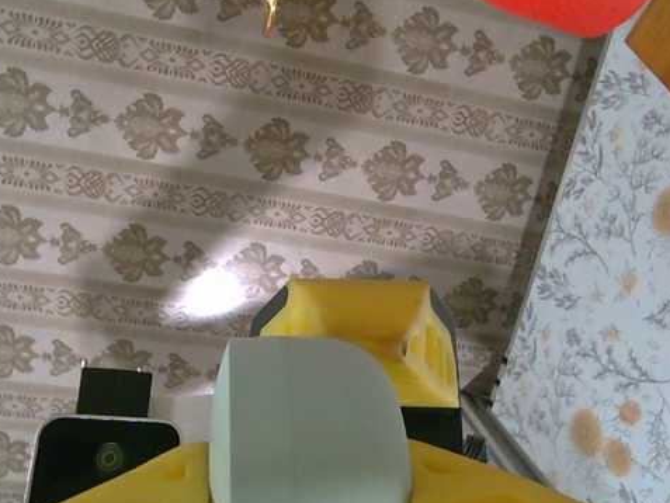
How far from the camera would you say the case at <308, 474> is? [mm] ~71 mm
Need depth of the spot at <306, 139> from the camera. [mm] ~605 mm
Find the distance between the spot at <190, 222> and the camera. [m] ~0.607 m
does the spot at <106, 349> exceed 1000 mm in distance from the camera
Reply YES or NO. NO
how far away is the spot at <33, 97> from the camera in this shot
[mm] ~540 mm
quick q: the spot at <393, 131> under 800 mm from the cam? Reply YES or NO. YES
